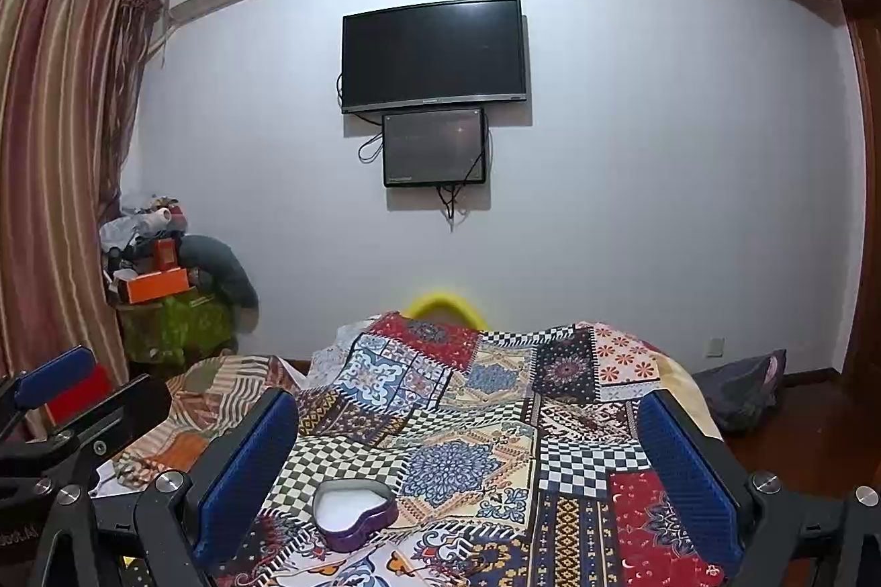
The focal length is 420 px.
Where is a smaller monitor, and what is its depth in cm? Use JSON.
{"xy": [430, 149], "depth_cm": 150.3}
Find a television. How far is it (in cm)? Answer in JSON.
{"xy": [441, 52], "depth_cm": 142.4}
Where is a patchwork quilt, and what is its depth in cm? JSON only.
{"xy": [512, 458], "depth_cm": 49.2}
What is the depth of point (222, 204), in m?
1.727
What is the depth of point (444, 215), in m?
1.630
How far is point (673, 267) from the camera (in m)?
1.559
